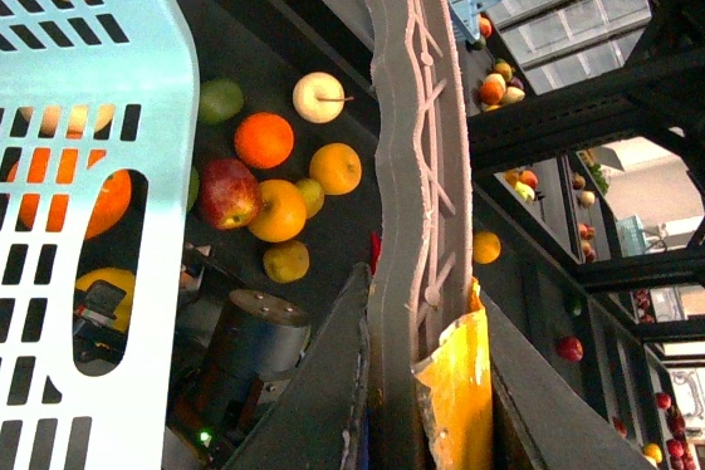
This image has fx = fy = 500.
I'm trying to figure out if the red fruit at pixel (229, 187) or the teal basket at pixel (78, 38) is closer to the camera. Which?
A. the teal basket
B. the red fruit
A

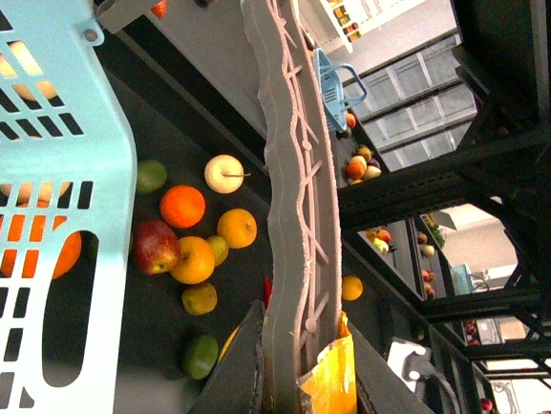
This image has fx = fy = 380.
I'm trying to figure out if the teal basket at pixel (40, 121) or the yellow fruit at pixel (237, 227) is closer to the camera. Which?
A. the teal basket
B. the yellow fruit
A

